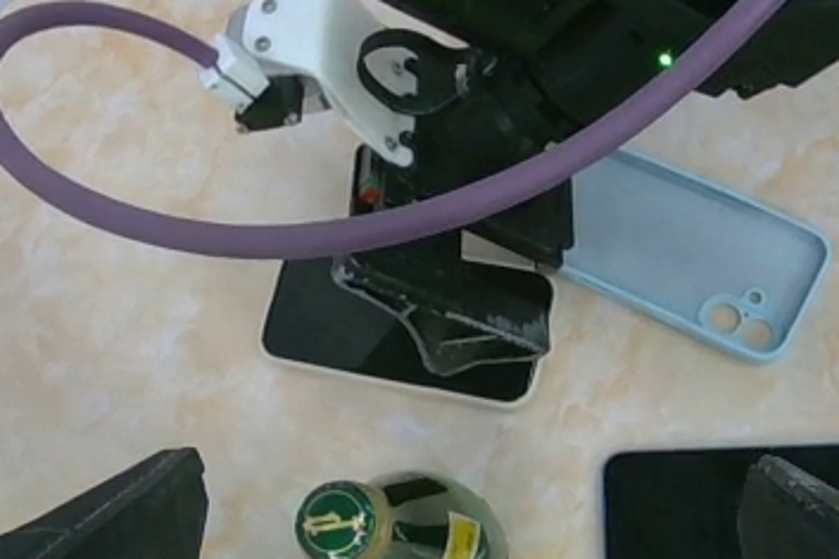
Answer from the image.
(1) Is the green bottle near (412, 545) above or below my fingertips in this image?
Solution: In the image, the green bottle near (412, 545) is below the fingertips.
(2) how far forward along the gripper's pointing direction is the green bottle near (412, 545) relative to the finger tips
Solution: 7 cm more.
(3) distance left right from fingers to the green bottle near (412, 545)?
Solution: Close to 2 cm to the left.
